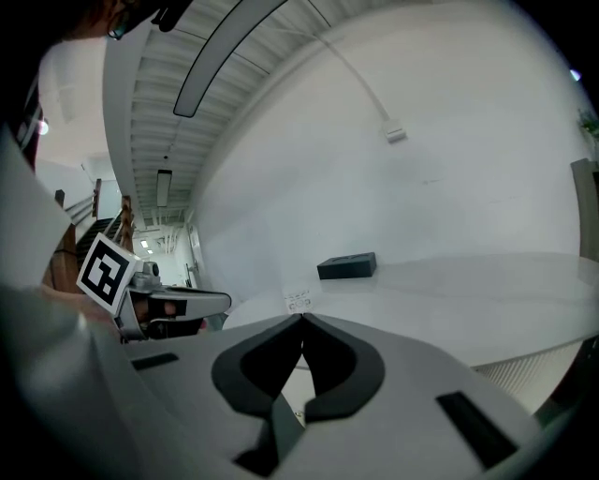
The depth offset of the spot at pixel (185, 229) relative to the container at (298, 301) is 239.2 cm.
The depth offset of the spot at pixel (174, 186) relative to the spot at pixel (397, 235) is 134.4 cm.
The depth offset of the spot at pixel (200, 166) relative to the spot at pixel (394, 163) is 126.3 cm.
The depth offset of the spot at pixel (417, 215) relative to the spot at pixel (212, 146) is -99.7 cm.
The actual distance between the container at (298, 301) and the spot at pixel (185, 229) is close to 363.3 cm.
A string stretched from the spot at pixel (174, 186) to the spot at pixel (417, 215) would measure 317.3 cm.
